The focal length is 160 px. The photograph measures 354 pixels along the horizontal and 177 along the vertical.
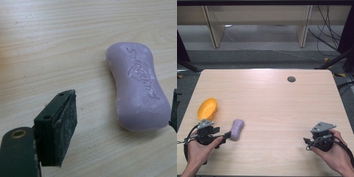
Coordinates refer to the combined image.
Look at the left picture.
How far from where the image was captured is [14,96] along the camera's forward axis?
15.0 centimetres

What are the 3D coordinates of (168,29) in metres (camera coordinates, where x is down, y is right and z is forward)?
(-0.092, 0.123, 0.232)

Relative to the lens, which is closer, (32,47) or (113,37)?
(32,47)

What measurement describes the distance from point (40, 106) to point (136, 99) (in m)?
0.084

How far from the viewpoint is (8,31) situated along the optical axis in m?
0.186

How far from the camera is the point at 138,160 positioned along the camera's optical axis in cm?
13.3

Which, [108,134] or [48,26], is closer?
[108,134]

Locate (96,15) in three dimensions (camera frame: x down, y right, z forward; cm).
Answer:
(-10.0, 1.1, 22.0)

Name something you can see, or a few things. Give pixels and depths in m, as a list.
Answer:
- soap (138, 91): 0.130 m

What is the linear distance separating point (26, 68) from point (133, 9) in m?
0.183

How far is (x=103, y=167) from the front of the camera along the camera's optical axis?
128 millimetres

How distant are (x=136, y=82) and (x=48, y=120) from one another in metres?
0.089

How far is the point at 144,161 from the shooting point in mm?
133

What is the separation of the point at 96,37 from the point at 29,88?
10.0 centimetres

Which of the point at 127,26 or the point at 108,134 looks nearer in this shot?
the point at 108,134

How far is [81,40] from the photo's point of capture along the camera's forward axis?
19.4cm

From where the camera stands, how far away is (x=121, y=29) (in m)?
0.214

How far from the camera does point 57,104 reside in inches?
3.26
